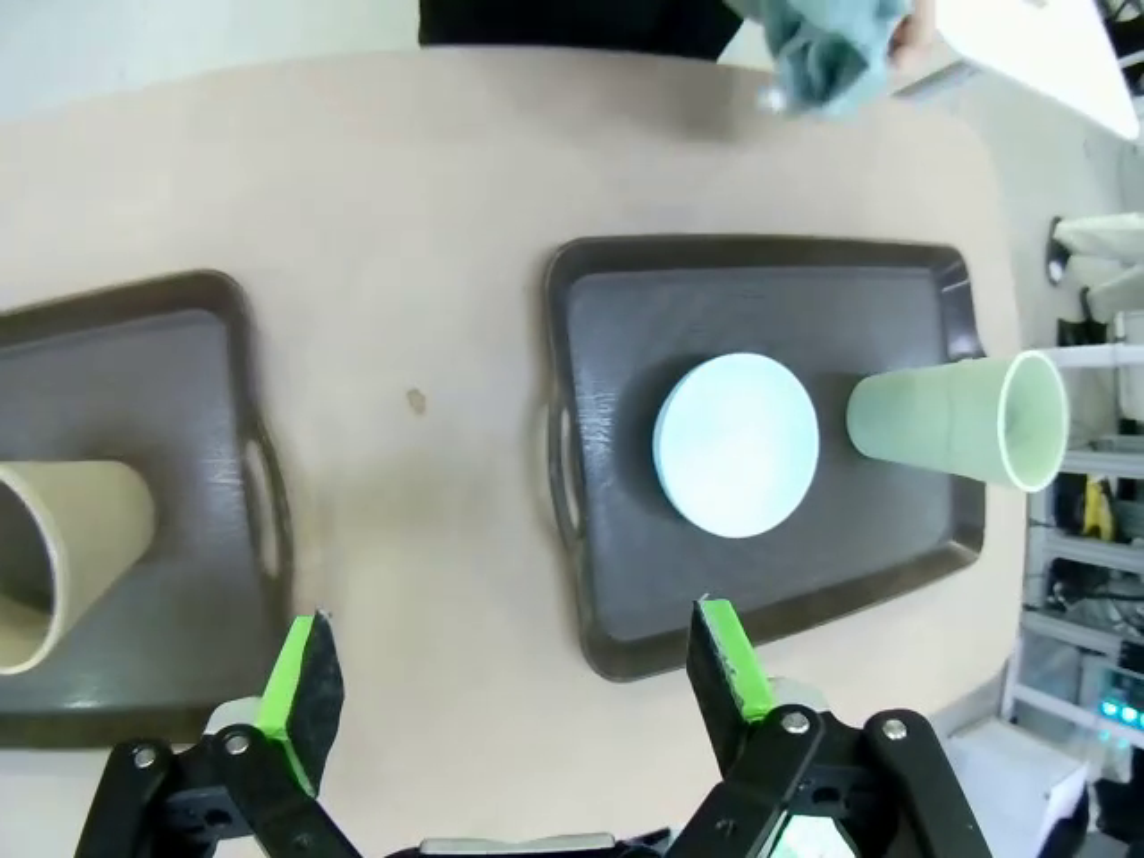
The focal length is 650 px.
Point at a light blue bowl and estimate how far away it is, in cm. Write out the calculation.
Location: (737, 424)
Edges: (735, 354), (735, 537)
Span in pixels = 537 − 354 = 183 px
Actual span ≈ 11.2 cm
Distance from the camera = focal length × actual span / span in pixels = 650 × 11.2 / 183 = 39.8 cm
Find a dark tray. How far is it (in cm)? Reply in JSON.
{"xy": [640, 308], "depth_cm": 42.6}
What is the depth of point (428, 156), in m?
0.385
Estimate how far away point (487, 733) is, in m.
0.411
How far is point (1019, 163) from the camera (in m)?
1.765
